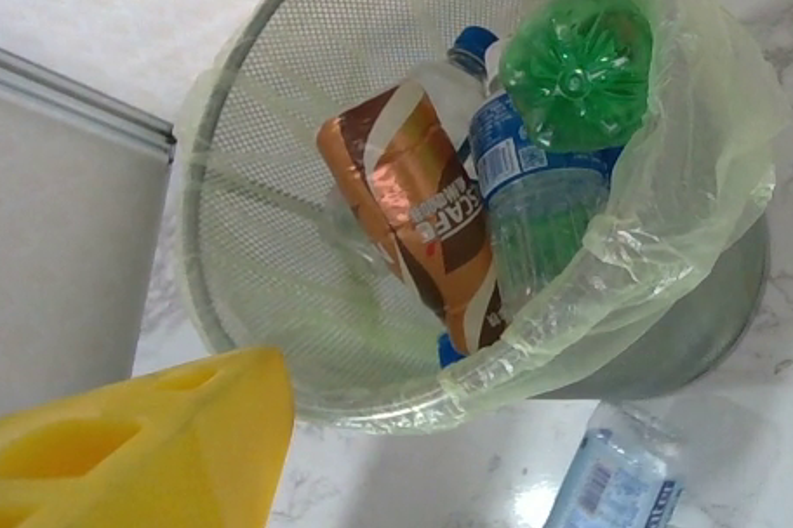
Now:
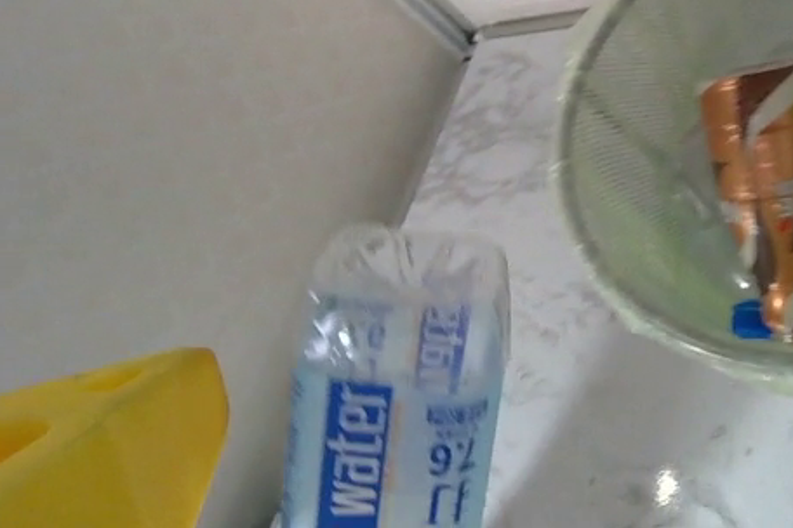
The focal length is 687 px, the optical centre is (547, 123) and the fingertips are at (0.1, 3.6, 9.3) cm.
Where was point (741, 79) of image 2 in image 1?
[344, 116]
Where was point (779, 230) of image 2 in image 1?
[428, 256]
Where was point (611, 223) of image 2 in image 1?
[263, 305]
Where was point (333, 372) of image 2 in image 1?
out of view
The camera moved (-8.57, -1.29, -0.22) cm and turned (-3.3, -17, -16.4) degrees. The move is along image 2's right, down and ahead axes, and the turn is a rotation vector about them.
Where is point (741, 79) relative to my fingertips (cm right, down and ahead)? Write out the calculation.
Same point in image 1: (344, 116)
Lens distortion: small
Without the rotation = (344, 116) rotated by (3.3, 17, 16.4) degrees = (566, 51)
Shift in x = 566 - 741 = -175 px
Pixels from centre = 566 - 547 = 19 px
Depth = (focal length * move right - pixels from centre * move ahead) / shift = (687 * (-8.57) - 19 * (-0.22)) / (-175) = (-5887.59 - (-4.18)) / (-175) = -5883.41 / (-175) = 33.6 cm
Right of the camera = (x - centre x) * depth / focal length = (741 - 547) * 33.6 / 687 = 9.5 cm
Down from the camera = (y - centre y) * depth / focal length = (79 - 123) * 33.6 / 687 = -2.2 cm
Offset = (right, down, depth) - fingertips = (9.5, -2.2, 33.6) - (0.1, 3.6, 9.3) = (9.4, -5.8, 24.3) cm
Would closing now pinch that exact spot? no
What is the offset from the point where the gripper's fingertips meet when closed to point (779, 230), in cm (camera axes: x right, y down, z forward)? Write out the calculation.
Same point in image 1: (428, 256)
Lens distortion: small
Without the rotation = (428, 256) rotated by (3.3, 17, 16.4) degrees = (604, 205)
Shift in x = 604 - 779 = -175 px
Pixels from centre = 604 - 547 = 57 px
Depth = (focal length * move right - pixels from centre * move ahead) / shift = (687 * (-8.57) - 57 * (-0.22)) / (-175) = (-5887.59 - (-12.54)) / (-175) = -5875.05 / (-175) = 33.6 cm
Right of the camera = (x - centre x) * depth / focal length = (779 - 547) * 33.6 / 687 = 11.3 cm
Down from the camera = (y - centre y) * depth / focal length = (230 - 123) * 33.6 / 687 = 5.2 cm
Offset = (right, down, depth) - fingertips = (11.3, 5.2, 33.6) - (0.1, 3.6, 9.3) = (11.2, 1.6, 24.3) cm
Would closing now pinch that exact spot? no
